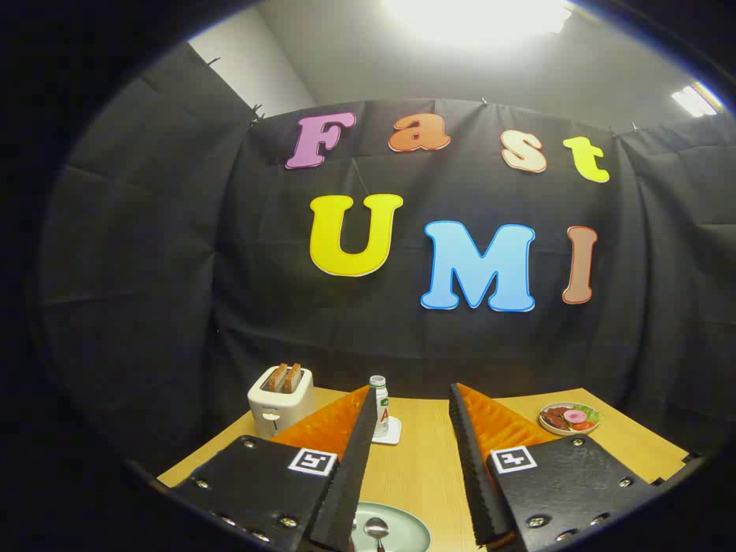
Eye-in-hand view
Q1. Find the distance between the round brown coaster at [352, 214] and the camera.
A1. No round brown coaster in this image.

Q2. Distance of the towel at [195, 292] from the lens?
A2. No towel visible.

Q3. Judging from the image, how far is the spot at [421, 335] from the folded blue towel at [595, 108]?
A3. Can't see any folded blue towel.

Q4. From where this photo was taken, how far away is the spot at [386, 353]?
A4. 0.692m.

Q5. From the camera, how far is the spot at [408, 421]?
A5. 0.571m.

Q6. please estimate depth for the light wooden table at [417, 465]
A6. 0.380m.

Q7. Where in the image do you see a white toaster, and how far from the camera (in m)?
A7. [279, 401], 0.398m

